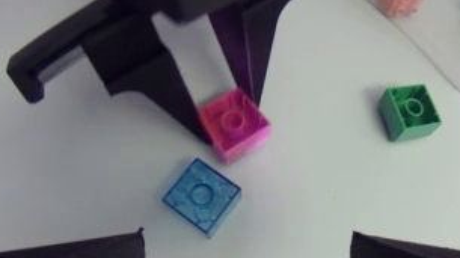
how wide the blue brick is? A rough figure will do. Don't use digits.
three centimetres
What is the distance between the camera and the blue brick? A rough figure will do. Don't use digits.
eighteen centimetres
